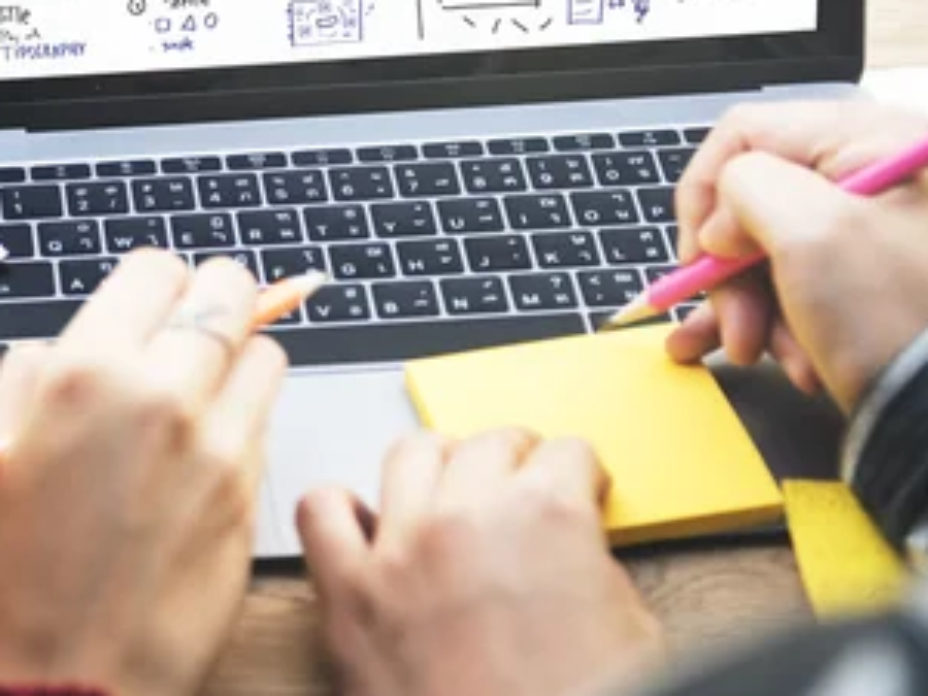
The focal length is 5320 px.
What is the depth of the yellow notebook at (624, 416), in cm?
137.0
